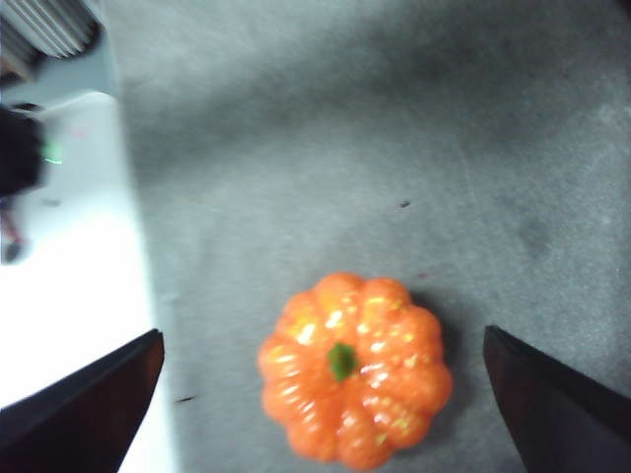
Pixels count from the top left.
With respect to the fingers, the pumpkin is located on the right.
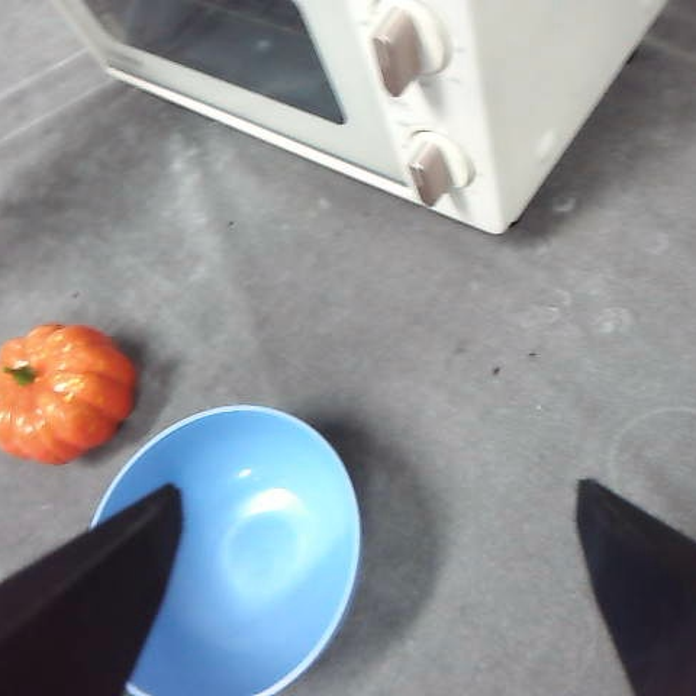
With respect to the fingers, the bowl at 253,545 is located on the left.
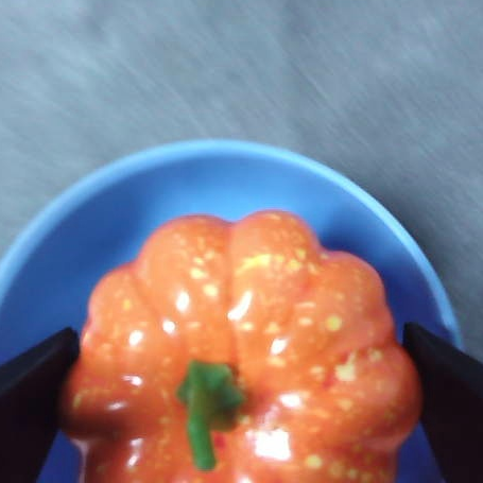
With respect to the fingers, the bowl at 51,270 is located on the left.
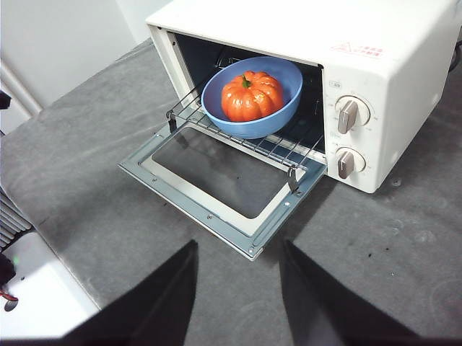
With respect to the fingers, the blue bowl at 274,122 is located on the right.
